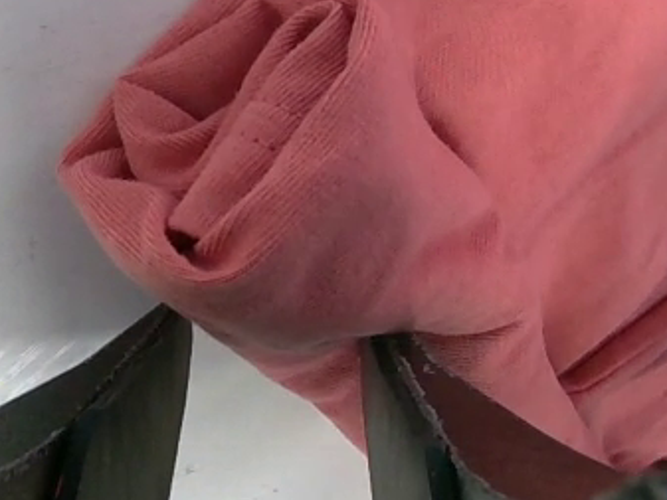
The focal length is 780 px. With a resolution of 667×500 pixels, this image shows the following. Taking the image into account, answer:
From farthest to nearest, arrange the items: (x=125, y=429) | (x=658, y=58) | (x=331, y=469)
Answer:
(x=331, y=469), (x=658, y=58), (x=125, y=429)

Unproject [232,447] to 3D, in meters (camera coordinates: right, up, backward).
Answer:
(-0.023, -0.046, -0.180)

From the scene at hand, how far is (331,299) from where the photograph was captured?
0.115m

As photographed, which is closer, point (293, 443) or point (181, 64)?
point (181, 64)

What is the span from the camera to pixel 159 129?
115mm

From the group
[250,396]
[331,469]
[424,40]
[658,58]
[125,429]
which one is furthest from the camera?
[331,469]

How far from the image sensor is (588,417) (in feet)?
0.695

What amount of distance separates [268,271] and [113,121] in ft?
0.117

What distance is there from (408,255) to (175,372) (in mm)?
47

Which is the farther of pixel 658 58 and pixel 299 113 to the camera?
pixel 658 58

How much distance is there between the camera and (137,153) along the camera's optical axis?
11.4 cm

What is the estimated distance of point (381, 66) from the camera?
10.9 centimetres

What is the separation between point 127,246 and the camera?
0.353 ft

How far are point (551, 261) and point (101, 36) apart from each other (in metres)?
0.104

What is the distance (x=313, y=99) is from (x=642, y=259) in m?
0.107

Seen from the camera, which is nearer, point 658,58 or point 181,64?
point 181,64

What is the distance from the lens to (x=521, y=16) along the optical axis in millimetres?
131

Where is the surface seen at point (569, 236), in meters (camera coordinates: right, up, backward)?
(0.050, 0.003, -0.168)

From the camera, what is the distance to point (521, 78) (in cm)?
13.7

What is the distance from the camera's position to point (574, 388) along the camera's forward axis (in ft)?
0.664

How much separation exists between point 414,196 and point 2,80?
0.209ft

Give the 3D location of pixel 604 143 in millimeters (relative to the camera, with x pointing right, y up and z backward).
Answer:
(54, 21, -155)

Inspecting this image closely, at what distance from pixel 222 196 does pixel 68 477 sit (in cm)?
4.4
